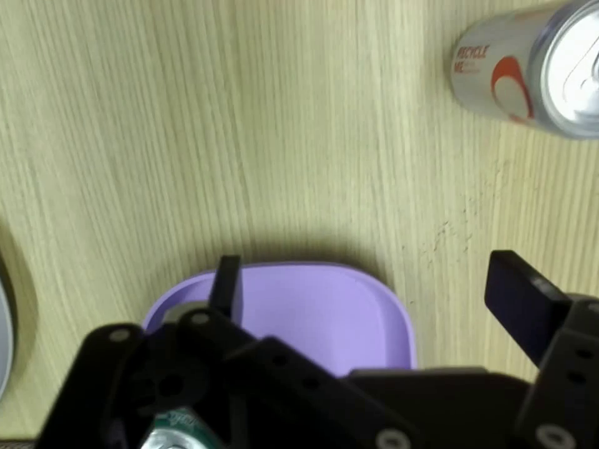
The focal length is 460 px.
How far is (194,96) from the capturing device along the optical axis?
0.276 m

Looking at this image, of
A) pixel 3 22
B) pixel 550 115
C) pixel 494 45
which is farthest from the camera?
pixel 3 22

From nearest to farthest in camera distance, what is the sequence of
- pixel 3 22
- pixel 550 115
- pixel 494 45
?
pixel 550 115 → pixel 494 45 → pixel 3 22

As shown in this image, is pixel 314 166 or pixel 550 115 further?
pixel 314 166

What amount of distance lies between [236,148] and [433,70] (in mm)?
128

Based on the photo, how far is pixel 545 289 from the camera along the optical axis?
131 mm

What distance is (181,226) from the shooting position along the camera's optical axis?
302 millimetres

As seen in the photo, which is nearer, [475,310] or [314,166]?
[314,166]

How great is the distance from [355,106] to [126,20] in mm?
144

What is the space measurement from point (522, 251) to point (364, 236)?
0.107m

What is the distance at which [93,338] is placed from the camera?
0.106m

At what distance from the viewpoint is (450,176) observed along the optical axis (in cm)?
29.8

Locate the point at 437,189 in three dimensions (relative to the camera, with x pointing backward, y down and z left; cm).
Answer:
(-30.0, -2.3, -8.9)

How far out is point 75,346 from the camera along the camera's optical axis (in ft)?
1.065

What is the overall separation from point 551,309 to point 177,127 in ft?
0.744

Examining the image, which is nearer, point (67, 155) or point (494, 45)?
point (494, 45)

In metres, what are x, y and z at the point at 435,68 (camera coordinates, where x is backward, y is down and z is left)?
(-0.279, -0.093, -0.081)

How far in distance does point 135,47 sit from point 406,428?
263 millimetres

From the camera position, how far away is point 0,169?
11.23 inches

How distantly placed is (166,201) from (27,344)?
0.153 meters

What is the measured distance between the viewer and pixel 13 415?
0.341 m

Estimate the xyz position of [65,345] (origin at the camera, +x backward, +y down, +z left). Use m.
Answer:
(-0.324, 0.088, 0.170)

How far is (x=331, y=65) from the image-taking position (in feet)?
0.902
